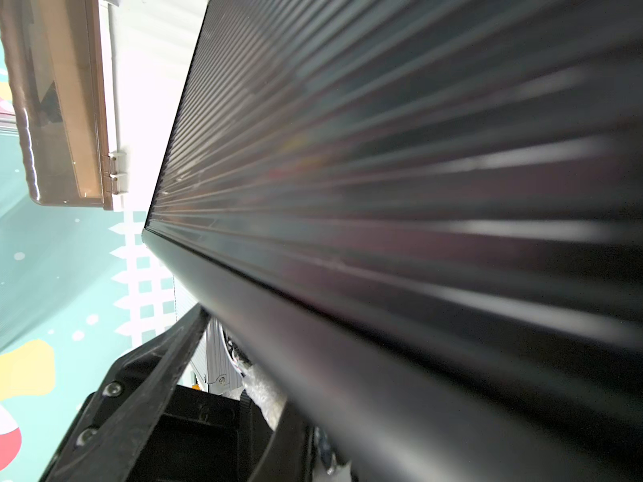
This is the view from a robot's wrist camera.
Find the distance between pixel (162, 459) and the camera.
8.7 centimeters
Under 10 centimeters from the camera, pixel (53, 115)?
no
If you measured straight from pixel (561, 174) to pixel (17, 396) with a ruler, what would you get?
88.6 centimeters
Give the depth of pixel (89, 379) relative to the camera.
62.9 centimeters
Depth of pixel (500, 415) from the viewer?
4.1 centimeters
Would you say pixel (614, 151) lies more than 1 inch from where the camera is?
yes
